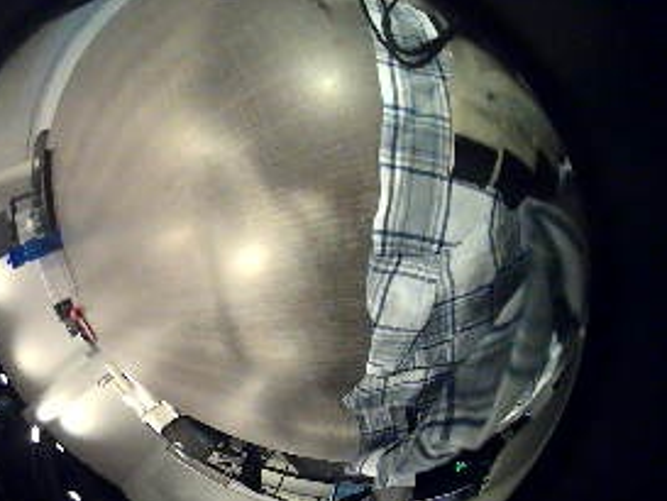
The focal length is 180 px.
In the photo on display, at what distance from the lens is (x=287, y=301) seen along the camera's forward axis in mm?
123

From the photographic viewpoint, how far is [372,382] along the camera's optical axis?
122 mm

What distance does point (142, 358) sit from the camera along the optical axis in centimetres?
19.1

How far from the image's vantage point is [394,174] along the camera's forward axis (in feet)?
0.305

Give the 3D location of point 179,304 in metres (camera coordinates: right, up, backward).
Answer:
(-0.154, -0.054, -0.136)

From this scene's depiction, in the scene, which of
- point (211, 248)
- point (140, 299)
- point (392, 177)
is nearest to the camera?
point (392, 177)

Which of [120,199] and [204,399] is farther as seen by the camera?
[204,399]

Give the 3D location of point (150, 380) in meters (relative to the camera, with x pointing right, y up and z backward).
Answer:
(-0.424, -0.324, -0.220)

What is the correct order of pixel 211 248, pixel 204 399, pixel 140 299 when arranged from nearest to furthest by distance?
pixel 211 248 < pixel 140 299 < pixel 204 399

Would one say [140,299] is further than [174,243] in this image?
Yes

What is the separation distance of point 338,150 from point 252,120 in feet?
0.181

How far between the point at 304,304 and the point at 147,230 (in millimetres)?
168

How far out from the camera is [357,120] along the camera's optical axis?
93 mm

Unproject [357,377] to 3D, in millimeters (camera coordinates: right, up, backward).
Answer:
(28, -103, -136)

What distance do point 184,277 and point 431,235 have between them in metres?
0.189

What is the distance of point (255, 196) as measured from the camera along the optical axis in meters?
0.106

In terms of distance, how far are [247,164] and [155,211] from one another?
0.346 ft

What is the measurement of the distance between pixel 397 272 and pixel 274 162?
9.2 centimetres

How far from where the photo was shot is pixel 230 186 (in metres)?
0.105

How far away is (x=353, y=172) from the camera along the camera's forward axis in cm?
10.1

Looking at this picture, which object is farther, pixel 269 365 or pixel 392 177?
pixel 269 365

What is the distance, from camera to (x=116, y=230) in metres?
0.119

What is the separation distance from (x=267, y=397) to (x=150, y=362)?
0.934ft
